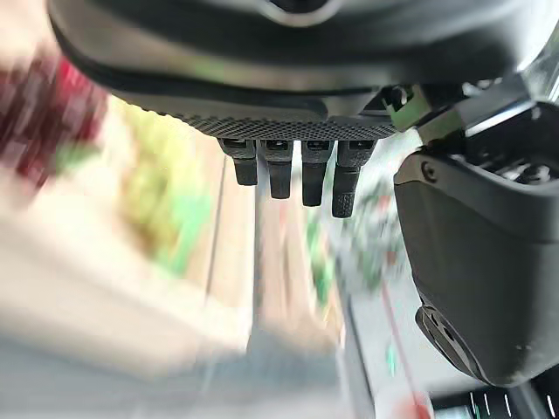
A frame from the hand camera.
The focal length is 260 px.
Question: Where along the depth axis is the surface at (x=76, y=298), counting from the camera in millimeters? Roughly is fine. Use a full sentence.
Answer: The surface at (x=76, y=298) has a depth from the camera of 208 millimetres.

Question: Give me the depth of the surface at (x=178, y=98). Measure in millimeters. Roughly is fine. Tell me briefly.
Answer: The depth of the surface at (x=178, y=98) is 59 millimetres.

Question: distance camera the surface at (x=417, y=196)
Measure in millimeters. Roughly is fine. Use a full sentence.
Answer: The distance between the lens and the surface at (x=417, y=196) is 71 millimetres.

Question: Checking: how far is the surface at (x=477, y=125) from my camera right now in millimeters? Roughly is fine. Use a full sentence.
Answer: Measured from the camera, the surface at (x=477, y=125) is 53 millimetres away.

